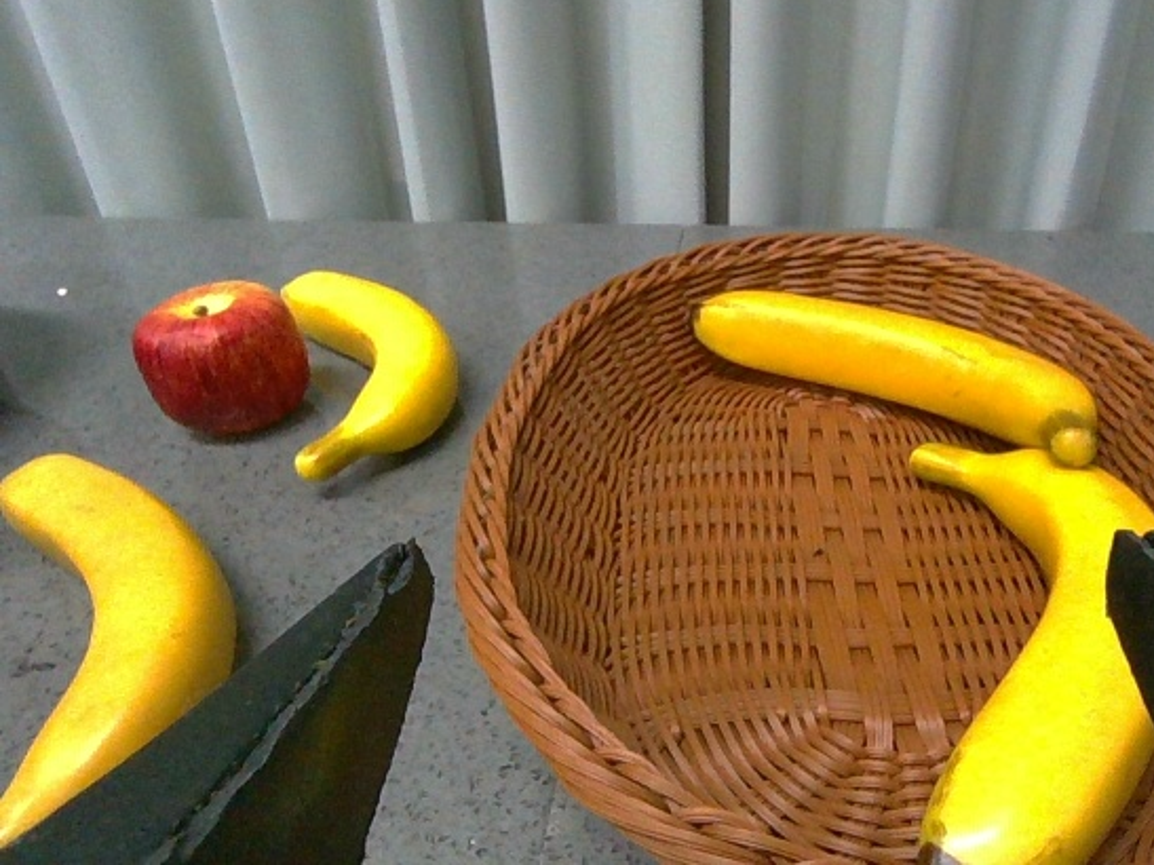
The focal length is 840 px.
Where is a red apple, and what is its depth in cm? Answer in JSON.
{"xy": [222, 359], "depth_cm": 36.5}
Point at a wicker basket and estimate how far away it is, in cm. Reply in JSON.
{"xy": [743, 627], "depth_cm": 27.7}
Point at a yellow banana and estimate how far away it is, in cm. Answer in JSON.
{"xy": [161, 642], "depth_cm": 24.4}
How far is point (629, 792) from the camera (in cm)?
16.7
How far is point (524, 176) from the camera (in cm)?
63.2
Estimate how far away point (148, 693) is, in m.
0.229
